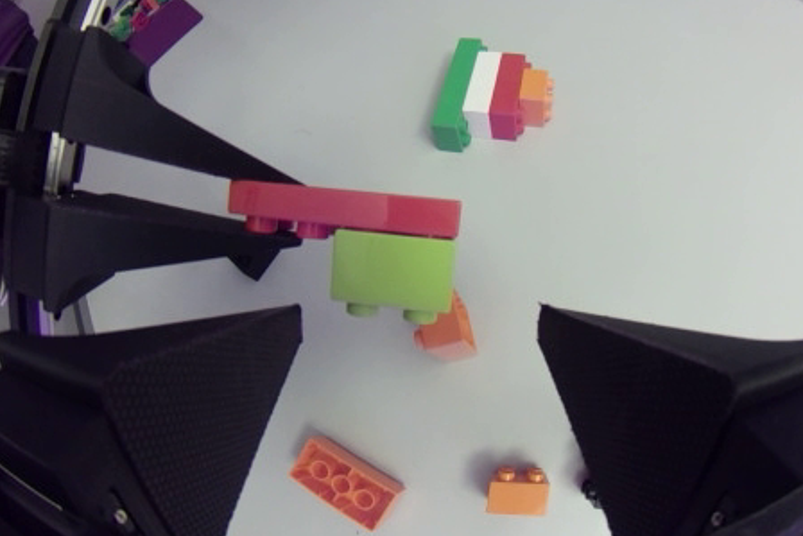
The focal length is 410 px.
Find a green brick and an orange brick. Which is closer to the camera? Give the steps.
Green brick: pixel (391, 268), depth ~ 10.1 cm
Orange brick: pixel (330, 472), depth ~ 20.1 cm
Comparison: 10.1 < 20.1
Closer to the camera: green brick
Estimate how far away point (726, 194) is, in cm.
23.8
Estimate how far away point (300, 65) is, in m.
0.400
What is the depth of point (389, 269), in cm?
10.1
